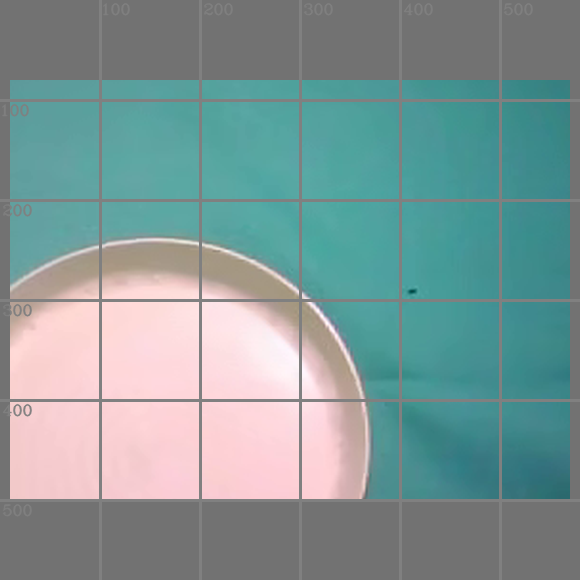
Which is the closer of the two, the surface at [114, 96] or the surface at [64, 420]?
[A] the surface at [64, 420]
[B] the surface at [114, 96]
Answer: A
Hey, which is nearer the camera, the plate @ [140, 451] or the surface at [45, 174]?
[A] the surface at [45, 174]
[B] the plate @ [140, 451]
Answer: B
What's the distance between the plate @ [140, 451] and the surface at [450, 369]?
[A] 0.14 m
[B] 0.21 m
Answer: A
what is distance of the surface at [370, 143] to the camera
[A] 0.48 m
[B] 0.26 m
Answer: A
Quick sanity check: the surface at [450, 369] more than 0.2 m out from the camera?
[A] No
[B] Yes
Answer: B
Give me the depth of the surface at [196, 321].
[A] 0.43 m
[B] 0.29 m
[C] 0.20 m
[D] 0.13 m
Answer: A
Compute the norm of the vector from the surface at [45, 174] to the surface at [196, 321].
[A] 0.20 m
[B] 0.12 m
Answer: B
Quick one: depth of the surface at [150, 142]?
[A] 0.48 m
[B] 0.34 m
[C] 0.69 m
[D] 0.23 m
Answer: A
